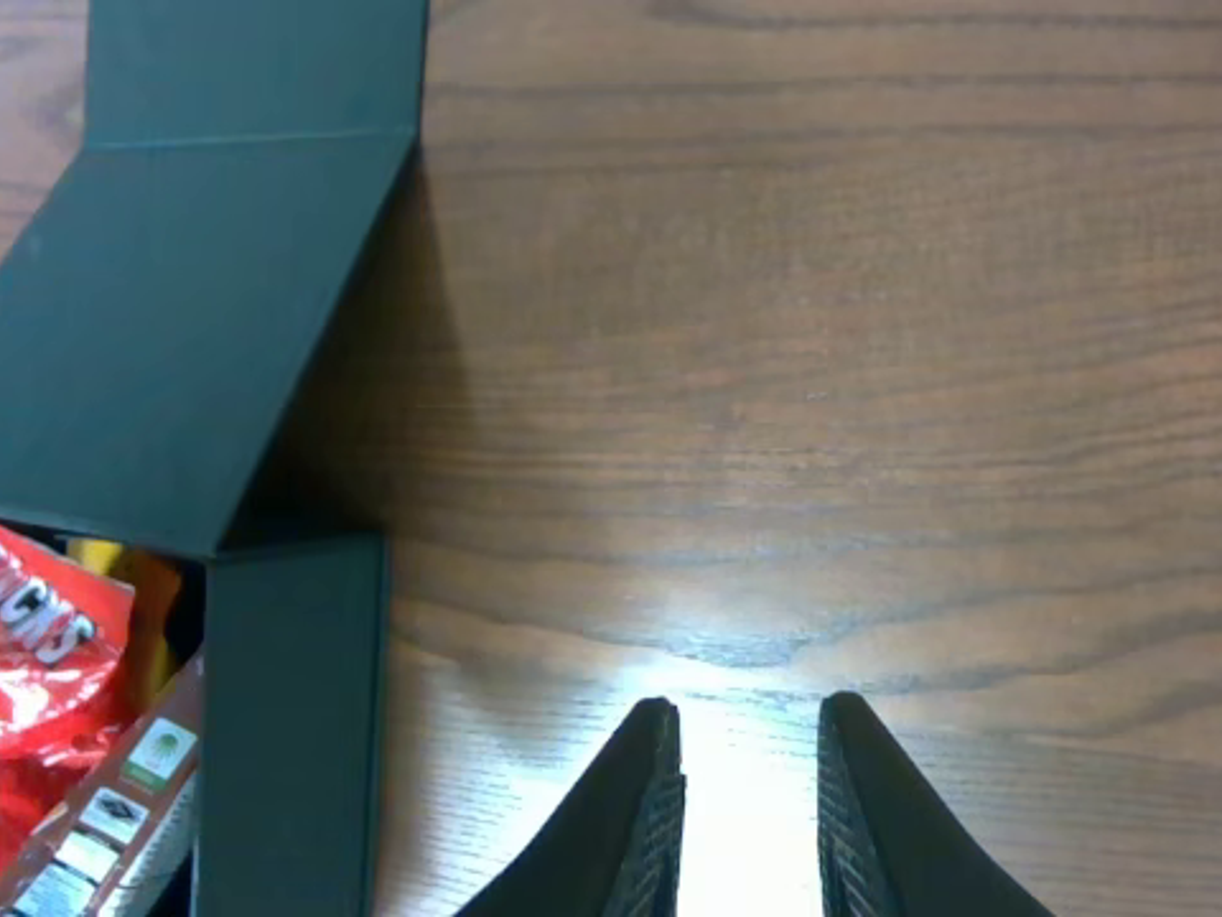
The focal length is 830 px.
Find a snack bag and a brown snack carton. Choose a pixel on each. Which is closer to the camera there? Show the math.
Snack bag: at (29, 711), depth ≈ 30.5 cm
Brown snack carton: at (110, 844), depth ≈ 26.4 cm
Depths: 26.4 < 30.5
Closer to the camera: brown snack carton
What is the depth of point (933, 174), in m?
0.271
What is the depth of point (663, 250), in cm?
30.3
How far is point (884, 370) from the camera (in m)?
0.276
